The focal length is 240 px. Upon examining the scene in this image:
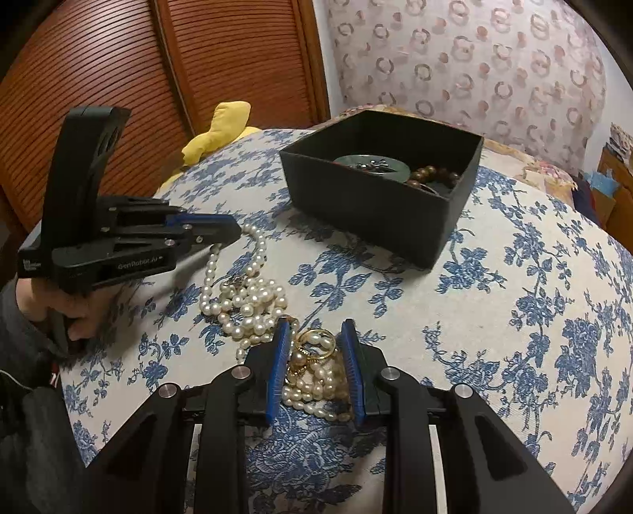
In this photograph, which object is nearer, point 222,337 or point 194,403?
point 194,403

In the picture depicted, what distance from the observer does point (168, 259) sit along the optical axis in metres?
0.12

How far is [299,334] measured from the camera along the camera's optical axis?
134mm

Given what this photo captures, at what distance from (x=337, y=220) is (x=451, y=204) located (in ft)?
0.29

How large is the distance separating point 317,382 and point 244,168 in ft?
0.91

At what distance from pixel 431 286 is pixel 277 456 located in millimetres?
131

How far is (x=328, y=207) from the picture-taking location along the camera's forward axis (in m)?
0.18

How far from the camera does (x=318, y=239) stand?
0.18 m

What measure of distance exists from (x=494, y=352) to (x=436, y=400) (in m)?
0.07

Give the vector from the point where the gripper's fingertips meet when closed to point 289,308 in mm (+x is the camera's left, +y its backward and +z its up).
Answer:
(17, -18, 11)

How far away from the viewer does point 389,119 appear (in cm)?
20.5

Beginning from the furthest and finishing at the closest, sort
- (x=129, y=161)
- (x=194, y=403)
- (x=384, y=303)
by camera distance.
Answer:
(x=129, y=161)
(x=384, y=303)
(x=194, y=403)

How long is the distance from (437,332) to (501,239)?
10.5 cm

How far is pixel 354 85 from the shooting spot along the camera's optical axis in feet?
5.62

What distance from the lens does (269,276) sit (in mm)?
167

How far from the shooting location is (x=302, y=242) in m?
0.18

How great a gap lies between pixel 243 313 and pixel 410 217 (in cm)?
11.3

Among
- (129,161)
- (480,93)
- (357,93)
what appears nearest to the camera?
(129,161)

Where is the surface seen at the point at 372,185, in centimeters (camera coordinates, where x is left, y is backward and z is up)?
(-3.2, -13.2, 4.7)

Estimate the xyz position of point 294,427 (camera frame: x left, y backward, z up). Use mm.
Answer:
(10, -102, -80)

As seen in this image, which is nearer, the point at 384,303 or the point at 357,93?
the point at 384,303

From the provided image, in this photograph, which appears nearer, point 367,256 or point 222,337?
point 222,337

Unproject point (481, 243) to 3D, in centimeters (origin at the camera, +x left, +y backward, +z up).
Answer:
(-12.6, -15.3, 1.8)

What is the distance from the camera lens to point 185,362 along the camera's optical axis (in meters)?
0.13

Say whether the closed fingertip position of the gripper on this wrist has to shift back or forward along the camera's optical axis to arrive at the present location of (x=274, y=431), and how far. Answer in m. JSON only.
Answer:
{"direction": "back", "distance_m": 0.028}

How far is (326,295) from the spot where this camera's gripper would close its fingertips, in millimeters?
28

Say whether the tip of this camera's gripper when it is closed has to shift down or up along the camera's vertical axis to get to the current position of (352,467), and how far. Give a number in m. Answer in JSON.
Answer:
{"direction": "down", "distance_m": 0.057}
